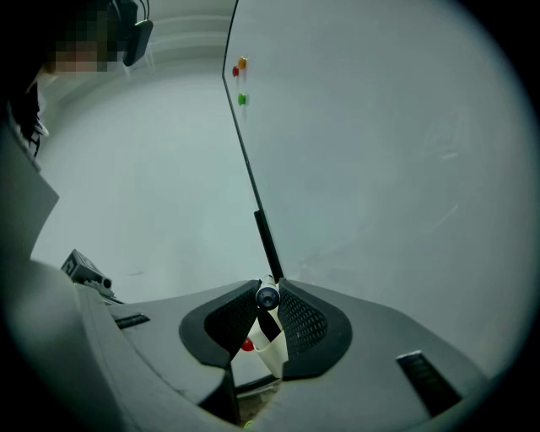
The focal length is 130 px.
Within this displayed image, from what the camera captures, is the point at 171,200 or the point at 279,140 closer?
the point at 279,140

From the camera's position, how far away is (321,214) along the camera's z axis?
0.11 m

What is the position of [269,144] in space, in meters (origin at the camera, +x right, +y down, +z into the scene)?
(-0.001, -0.100, 0.169)

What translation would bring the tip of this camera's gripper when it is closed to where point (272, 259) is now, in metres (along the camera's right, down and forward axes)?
(0.012, 0.047, 0.167)

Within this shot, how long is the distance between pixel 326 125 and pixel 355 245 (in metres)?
0.09

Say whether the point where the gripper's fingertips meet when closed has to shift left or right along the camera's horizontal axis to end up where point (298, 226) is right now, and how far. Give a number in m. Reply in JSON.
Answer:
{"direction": "right", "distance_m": 0.042}

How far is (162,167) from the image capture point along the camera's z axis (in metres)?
0.55

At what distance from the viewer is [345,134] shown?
70 millimetres

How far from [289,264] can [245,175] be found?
0.771 feet

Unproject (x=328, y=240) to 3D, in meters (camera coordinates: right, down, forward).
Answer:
(0.054, 0.024, 0.112)

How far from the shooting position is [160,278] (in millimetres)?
484

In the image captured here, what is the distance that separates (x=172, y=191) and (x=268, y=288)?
2.106ft

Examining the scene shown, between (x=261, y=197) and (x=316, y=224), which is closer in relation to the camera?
(x=316, y=224)

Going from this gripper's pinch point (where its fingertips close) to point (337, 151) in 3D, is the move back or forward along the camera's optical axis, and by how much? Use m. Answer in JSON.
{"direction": "back", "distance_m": 0.026}

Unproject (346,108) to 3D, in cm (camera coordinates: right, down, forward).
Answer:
(4.9, -6.9, 6.1)

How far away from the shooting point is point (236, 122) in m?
0.30

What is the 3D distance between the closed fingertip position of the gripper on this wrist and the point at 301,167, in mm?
108

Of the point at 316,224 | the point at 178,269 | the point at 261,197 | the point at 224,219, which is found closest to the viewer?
the point at 316,224

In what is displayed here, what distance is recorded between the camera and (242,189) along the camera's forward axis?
31.4 centimetres

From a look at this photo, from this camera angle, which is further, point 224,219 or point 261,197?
point 224,219

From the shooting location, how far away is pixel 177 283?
0.47 m

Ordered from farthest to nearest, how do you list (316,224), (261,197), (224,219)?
(224,219), (261,197), (316,224)

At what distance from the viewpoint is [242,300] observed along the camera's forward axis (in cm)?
7.7

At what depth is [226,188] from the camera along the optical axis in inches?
13.36

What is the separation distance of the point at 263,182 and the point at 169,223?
529 mm

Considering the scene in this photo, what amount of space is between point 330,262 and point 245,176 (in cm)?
27.4
